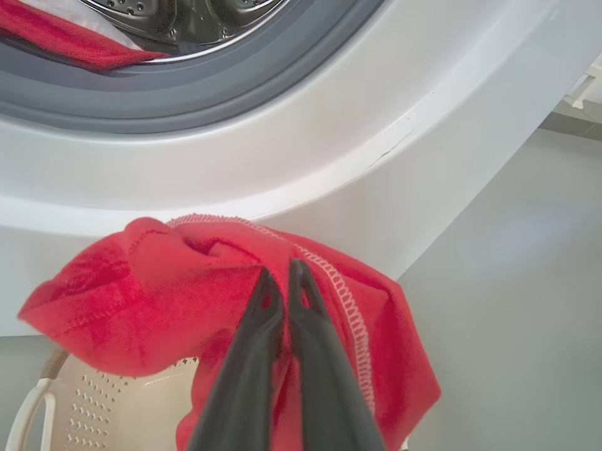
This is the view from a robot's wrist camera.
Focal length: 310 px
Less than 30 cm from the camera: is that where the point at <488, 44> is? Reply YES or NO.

YES.

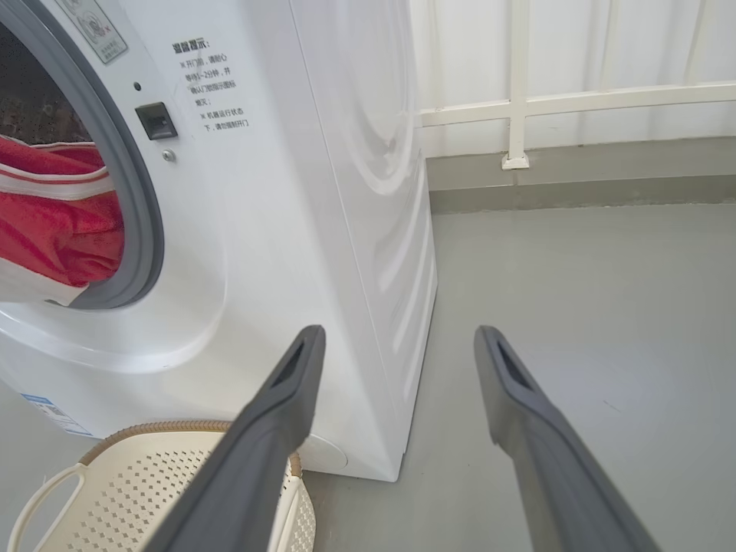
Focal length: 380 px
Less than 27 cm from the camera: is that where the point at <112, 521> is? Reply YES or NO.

NO.

